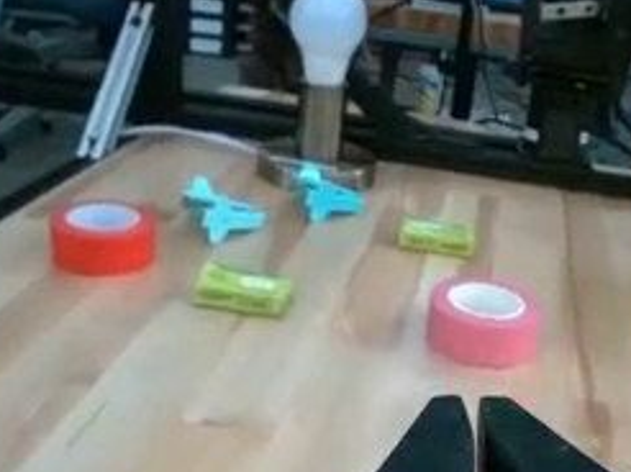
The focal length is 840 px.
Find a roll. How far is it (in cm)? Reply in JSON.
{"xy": [483, 314], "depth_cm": 46.9}
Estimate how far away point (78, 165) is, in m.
0.647
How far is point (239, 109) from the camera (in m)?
0.773
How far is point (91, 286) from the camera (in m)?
0.472
